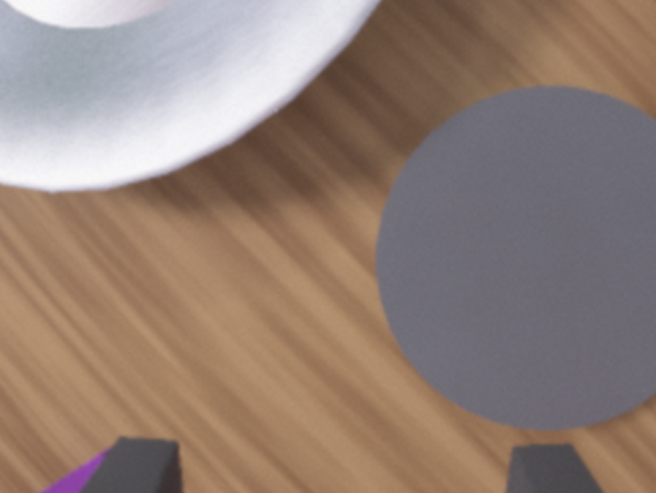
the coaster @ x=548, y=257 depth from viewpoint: 16.6 centimetres
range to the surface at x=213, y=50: 16.8 centimetres
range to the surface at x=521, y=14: 16.0 centimetres
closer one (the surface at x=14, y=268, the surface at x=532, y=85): the surface at x=532, y=85
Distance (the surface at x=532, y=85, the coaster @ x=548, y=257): 4.1 centimetres
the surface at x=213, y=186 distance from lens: 18.8 centimetres
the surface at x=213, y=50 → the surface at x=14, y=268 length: 10.0 centimetres
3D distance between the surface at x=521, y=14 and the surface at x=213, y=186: 9.0 centimetres
